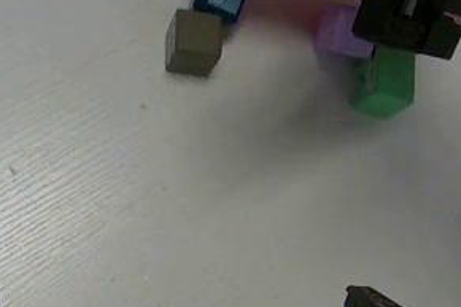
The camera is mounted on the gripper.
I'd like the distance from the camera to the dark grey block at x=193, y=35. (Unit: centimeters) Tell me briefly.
37.7 centimetres, roughly.

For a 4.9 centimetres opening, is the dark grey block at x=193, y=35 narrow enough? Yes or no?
Yes

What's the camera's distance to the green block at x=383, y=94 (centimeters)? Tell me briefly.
Looks like 41.0 centimetres.

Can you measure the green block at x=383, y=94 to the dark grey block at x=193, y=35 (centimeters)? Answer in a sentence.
It comes to 13.3 centimetres.

